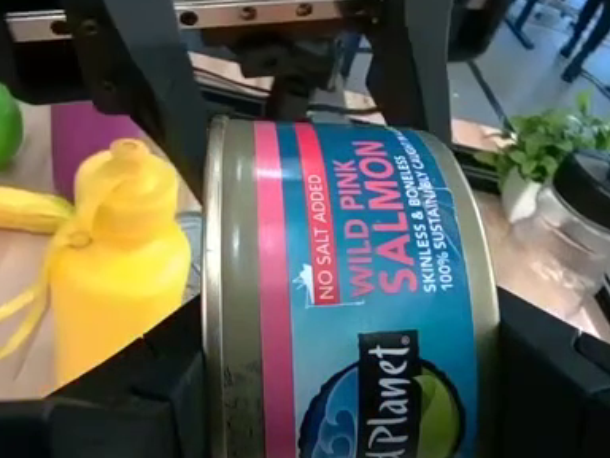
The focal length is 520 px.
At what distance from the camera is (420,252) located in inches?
3.12

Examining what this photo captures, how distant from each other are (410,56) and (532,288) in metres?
0.27

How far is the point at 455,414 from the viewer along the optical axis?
0.258ft

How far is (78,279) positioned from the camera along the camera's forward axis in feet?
0.83

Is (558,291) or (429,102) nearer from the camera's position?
(429,102)

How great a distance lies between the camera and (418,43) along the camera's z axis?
156 millimetres

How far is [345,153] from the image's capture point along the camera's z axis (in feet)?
0.29

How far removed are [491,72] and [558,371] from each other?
12.748 feet

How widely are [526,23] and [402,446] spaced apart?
17.723 feet

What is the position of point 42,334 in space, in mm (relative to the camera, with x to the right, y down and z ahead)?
(-187, 75, 369)

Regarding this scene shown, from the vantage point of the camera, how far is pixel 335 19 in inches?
7.26

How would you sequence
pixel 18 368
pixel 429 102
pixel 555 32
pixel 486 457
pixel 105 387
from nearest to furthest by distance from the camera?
pixel 105 387 → pixel 486 457 → pixel 429 102 → pixel 18 368 → pixel 555 32

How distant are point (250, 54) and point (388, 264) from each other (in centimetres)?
13.7

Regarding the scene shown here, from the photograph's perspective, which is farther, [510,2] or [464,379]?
[510,2]

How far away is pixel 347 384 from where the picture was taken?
75 mm

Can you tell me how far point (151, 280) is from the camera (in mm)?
264

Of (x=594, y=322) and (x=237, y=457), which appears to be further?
(x=594, y=322)

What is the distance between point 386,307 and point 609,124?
605mm

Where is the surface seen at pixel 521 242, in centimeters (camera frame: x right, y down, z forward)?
(15.7, 1.0, 37.2)

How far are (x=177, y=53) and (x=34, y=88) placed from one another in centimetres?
6.7

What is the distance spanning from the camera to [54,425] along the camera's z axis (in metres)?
0.04

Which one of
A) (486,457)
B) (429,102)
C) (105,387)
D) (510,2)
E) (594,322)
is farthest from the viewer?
(594,322)

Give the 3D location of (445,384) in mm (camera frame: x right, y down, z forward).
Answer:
(21, 23, 77)
